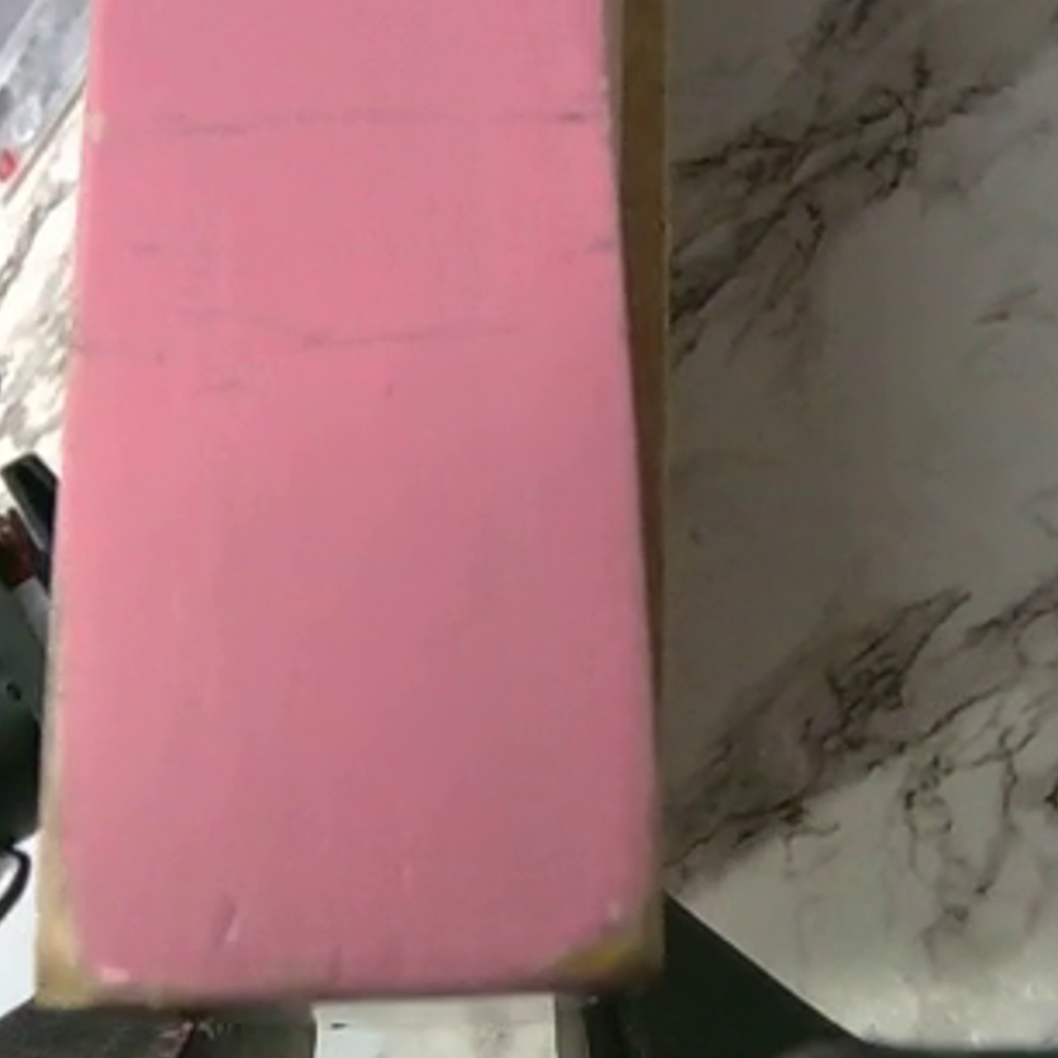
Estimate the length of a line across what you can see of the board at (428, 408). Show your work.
Physical size ≈ 4.0 cm
Opposite edges: (70, 408), (632, 408)
Apparent size = 632 - 70 = 562 px
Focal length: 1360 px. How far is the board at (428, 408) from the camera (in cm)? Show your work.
Depth = focal length * physical size / apparent size = 1360 * 4.0 / 562 = 9.7 cm
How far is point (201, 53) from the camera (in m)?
0.105
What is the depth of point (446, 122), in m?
0.103
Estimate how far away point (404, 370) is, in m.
0.097
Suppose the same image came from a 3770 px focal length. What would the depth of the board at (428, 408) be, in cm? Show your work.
Depth = focal length * physical size / apparent size = 3770 * 4.0 / 562 = 26.8 cm
